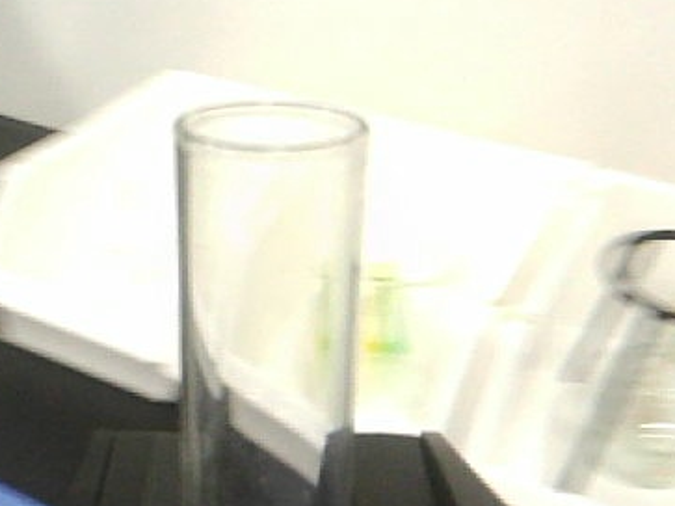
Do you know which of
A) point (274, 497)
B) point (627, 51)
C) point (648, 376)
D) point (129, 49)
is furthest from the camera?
point (129, 49)

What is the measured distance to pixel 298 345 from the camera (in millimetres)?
101

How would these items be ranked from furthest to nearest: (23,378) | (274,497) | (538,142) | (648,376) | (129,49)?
(129,49) > (538,142) > (23,378) > (648,376) > (274,497)

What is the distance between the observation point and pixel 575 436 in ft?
1.663

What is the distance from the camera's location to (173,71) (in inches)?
26.92

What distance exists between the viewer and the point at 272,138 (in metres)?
0.104

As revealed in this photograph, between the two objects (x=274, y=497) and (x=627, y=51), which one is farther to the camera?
(x=627, y=51)

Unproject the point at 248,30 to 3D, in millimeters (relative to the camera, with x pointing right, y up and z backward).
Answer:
(-69, 171, -707)

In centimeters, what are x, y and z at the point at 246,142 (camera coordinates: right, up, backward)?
(-1.0, 1.2, -10.2)

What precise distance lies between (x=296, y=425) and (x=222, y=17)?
25.56 inches

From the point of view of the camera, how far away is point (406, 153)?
62.2 centimetres

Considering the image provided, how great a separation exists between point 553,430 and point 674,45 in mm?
252

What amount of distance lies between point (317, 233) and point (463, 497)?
0.032m

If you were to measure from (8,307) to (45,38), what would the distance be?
0.360 m

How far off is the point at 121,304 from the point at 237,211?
0.527m

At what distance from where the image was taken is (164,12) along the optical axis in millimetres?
730

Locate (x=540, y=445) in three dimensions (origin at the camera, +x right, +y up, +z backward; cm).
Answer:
(11.0, -10.5, -51.3)

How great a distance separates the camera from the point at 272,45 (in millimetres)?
704

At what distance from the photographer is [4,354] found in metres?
0.568

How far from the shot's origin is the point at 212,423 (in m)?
0.100

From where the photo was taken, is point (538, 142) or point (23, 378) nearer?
point (23, 378)

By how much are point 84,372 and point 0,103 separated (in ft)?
1.323

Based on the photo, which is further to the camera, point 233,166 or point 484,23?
point 484,23
